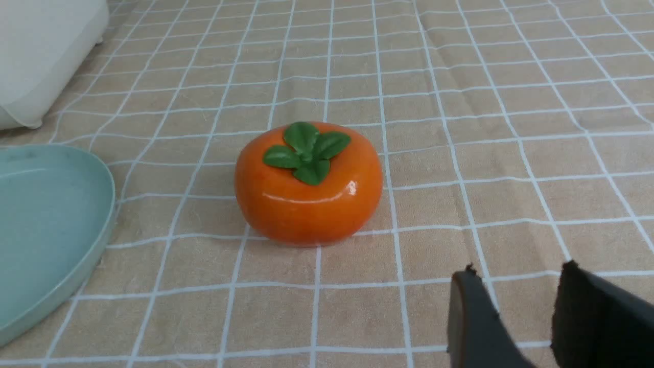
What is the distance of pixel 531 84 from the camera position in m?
0.387

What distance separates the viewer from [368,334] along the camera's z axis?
0.776ft

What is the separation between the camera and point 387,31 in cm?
48.6

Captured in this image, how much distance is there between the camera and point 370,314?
0.245m

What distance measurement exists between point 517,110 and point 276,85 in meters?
0.212

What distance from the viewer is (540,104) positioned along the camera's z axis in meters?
0.366

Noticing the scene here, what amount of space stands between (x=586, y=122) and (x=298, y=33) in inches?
11.92

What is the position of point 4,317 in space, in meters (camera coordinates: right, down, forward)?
(-0.189, 0.071, 0.264)

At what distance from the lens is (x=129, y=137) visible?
0.389 m

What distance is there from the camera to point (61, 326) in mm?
260

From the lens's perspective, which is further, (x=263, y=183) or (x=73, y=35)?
(x=73, y=35)

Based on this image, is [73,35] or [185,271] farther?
[73,35]

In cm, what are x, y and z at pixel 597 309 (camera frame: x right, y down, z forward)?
(5.1, 2.3, 9.0)

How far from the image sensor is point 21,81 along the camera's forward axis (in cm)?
37.0

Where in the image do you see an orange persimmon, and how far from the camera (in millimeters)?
(308, 184), 246 millimeters

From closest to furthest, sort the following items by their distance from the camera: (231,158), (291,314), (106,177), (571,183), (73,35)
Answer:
(291,314), (571,183), (106,177), (231,158), (73,35)

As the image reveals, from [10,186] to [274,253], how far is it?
224 mm

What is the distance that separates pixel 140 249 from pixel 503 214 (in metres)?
0.227
